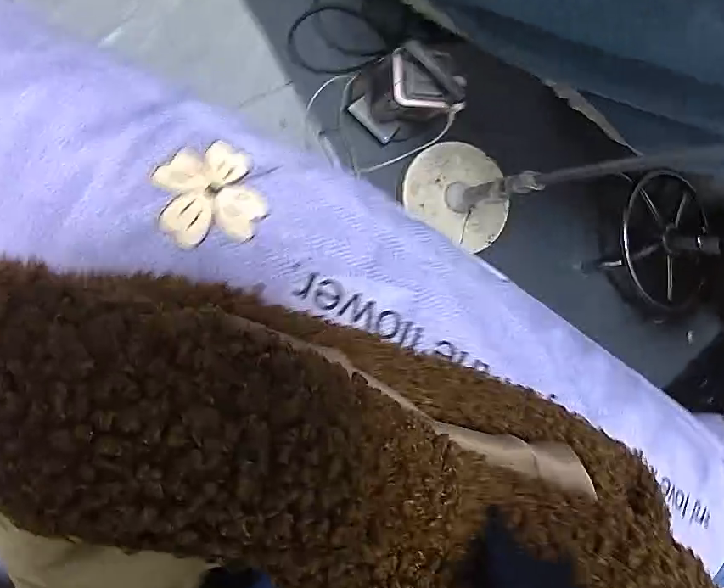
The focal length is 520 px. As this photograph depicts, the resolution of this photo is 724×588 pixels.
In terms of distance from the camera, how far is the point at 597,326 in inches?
40.18

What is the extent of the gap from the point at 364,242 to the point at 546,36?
0.490 meters

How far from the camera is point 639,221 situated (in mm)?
984

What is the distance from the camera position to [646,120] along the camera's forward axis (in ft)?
1.600

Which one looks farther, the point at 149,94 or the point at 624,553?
the point at 149,94

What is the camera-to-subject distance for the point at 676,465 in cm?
23.1

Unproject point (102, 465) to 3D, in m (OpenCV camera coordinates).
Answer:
(-0.046, 0.028, 0.081)

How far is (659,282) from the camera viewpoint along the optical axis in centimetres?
100.8

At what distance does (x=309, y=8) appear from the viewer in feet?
2.683

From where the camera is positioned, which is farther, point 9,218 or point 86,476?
point 9,218

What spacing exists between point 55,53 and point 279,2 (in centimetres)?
77.9

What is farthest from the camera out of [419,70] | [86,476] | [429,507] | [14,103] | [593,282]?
[593,282]

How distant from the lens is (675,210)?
966mm

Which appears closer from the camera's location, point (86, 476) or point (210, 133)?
point (86, 476)

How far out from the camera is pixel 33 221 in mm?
144

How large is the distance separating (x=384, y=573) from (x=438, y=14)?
74.8cm

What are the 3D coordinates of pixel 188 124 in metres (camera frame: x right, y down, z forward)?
(-0.058, -0.059, 0.165)

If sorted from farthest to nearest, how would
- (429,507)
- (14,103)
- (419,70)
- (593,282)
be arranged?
(593,282) → (419,70) → (14,103) → (429,507)

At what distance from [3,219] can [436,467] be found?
151 mm

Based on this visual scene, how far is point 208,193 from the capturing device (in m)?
0.163

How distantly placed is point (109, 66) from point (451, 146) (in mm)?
783

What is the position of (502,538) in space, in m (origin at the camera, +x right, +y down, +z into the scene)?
(0.028, 0.047, 0.092)

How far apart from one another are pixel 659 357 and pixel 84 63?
1234 millimetres
